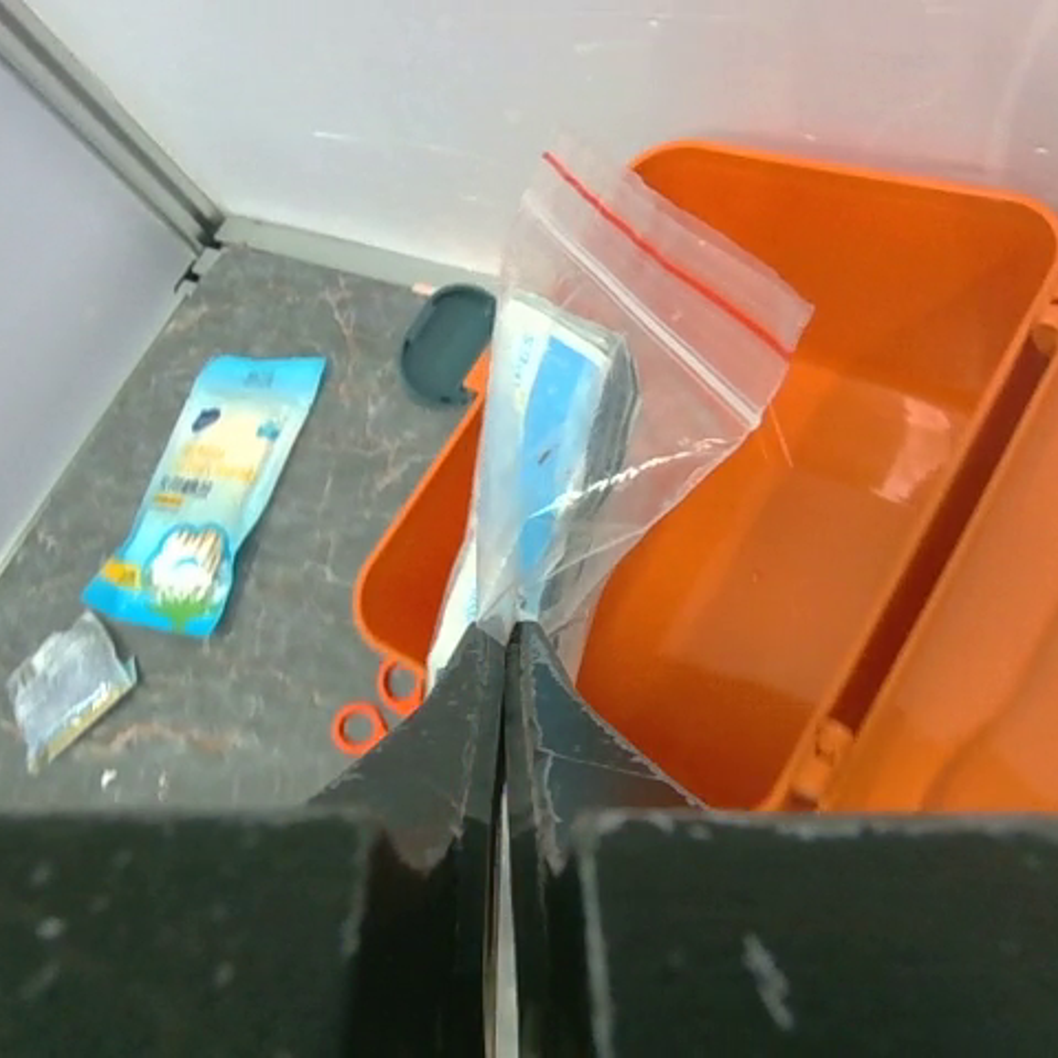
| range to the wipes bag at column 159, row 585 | 0.53 meters |
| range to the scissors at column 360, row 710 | 0.45 meters |
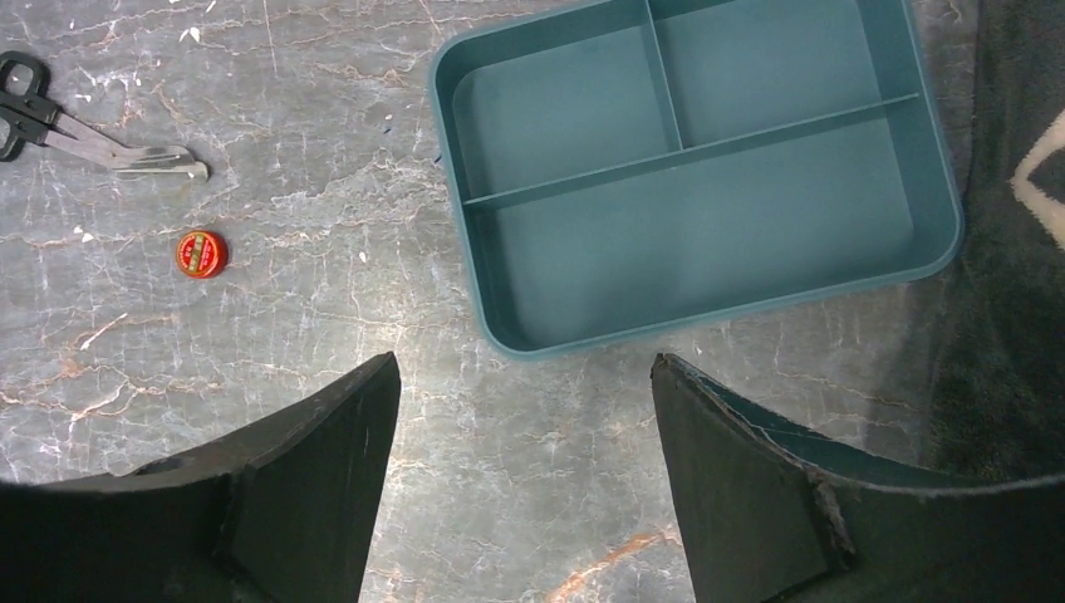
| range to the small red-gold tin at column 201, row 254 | 0.29 meters |
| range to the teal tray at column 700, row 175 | 0.27 meters |
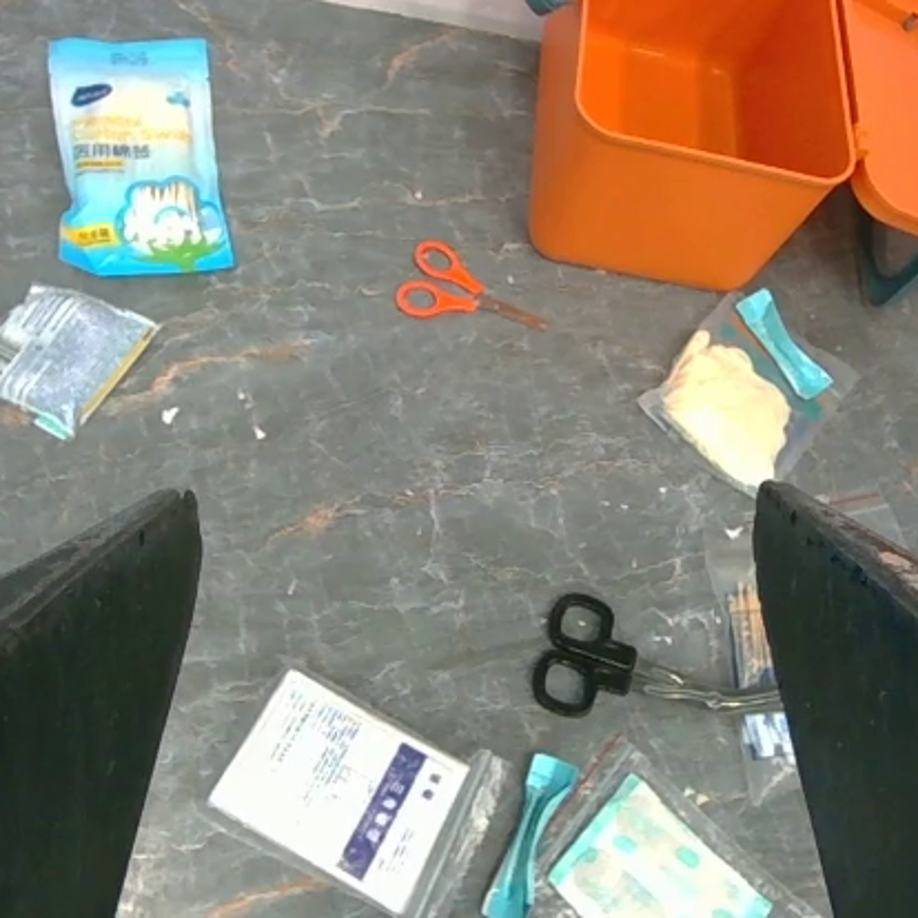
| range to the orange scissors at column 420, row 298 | 0.57 meters |
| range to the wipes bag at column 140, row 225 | 0.53 meters |
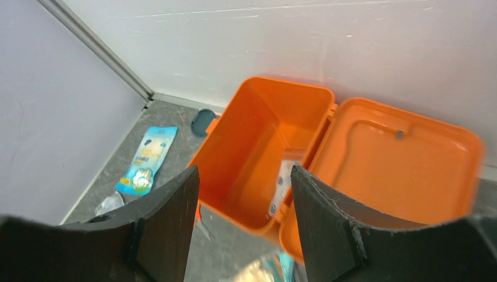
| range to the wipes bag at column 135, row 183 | 0.55 meters |
